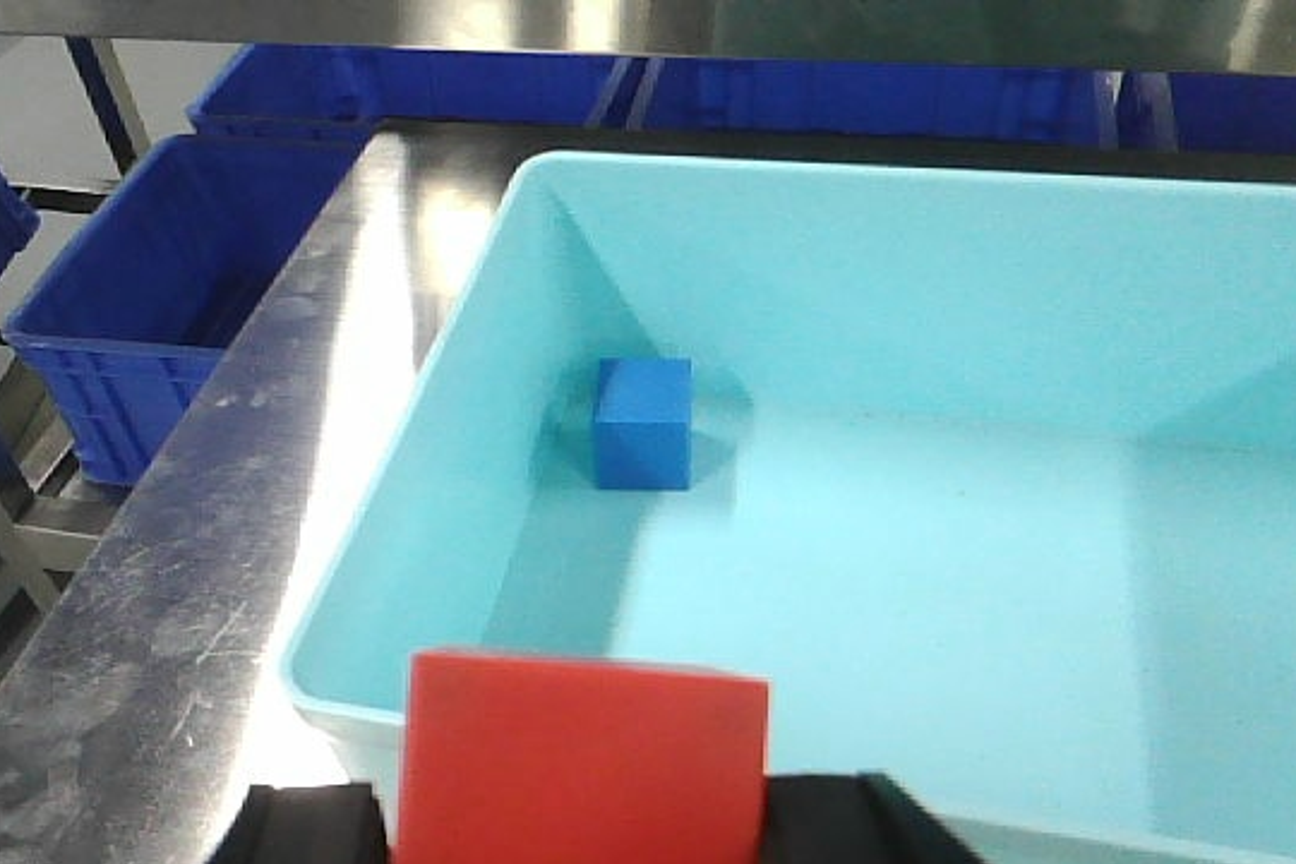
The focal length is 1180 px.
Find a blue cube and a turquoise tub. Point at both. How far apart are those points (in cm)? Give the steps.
Blue cube: at (644, 394), depth ≈ 42.4 cm
Turquoise tub: at (1002, 514), depth ≈ 41.6 cm
Offset across the image ≈ 13.2 cm
Depth offset = 42.4 − 41.6 = 0.8 cm
Straight-line distance = √(offset across the image² + depth offset²) = √(13.2² + 0.8²) = 13.2 cm
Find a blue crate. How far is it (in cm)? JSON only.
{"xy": [147, 298], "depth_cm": 110.7}
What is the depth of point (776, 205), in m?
0.407
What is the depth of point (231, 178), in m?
1.146
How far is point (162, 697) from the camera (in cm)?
40.2
